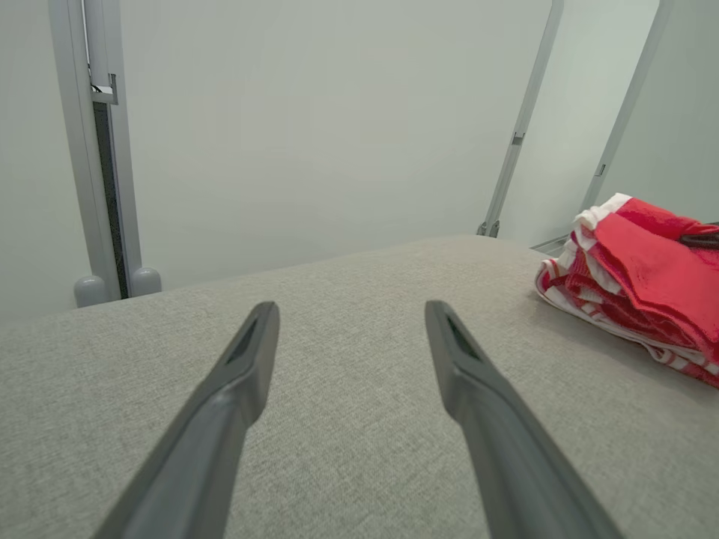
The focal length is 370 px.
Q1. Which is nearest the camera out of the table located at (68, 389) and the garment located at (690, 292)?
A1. The table.

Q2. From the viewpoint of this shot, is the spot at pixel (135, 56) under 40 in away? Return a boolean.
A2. True

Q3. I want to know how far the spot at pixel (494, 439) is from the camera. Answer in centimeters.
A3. Approximately 6.4 cm.

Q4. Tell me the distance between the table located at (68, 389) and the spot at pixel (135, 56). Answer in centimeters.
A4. Approximately 44.3 cm.

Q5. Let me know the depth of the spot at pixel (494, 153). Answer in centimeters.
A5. Approximately 105.1 cm.

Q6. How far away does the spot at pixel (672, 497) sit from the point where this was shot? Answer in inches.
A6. Approximately 6.5 in.

